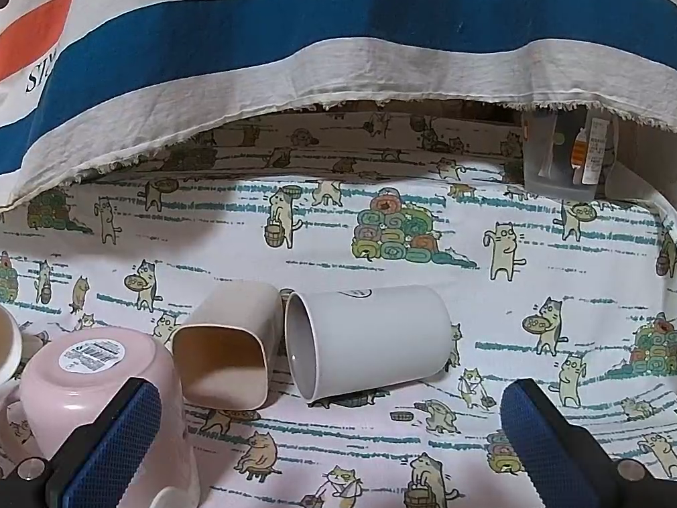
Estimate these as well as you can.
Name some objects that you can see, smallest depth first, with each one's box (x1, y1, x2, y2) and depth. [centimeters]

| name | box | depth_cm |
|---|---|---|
| cartoon figure sticker | [235, 431, 280, 483] | 23.2 |
| white cup | [285, 285, 452, 402] | 26.7 |
| clear plastic container | [524, 107, 616, 202] | 30.6 |
| beige cup | [172, 281, 284, 410] | 32.3 |
| cartoon figure sticker | [264, 185, 304, 249] | 36.4 |

